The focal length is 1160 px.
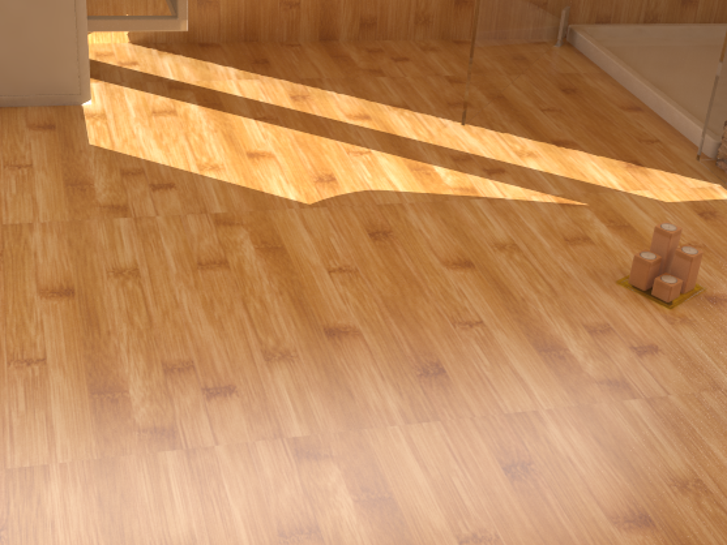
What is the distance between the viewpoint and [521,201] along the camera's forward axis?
110 inches

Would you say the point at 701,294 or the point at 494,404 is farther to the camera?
the point at 701,294

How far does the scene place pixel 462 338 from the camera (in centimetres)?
223

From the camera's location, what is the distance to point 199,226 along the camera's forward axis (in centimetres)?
256

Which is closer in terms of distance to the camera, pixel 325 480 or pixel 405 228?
pixel 325 480

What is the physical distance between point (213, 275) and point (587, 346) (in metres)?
0.77

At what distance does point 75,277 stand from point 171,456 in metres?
0.61

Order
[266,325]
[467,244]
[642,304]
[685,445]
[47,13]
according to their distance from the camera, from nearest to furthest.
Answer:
1. [685,445]
2. [266,325]
3. [642,304]
4. [467,244]
5. [47,13]

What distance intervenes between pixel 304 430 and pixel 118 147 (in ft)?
4.00

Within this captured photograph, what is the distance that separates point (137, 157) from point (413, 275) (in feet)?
2.72

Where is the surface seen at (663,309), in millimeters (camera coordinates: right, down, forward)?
(623, 77, 2386)

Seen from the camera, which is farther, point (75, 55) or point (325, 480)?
point (75, 55)

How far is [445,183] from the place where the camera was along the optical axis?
2851 millimetres

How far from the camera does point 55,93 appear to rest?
3.08m

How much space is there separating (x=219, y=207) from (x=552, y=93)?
1276 millimetres

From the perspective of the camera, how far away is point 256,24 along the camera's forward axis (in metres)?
3.64

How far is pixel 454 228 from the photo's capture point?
264 centimetres

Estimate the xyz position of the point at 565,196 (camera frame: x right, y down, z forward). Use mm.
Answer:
(497, -187, 2836)

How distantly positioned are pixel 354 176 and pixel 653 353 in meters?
0.93

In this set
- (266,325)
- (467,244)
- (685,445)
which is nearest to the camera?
(685,445)

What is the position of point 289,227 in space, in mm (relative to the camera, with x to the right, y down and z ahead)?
(-165, -100, 2585)

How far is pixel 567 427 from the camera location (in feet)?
6.57

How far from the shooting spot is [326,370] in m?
2.10
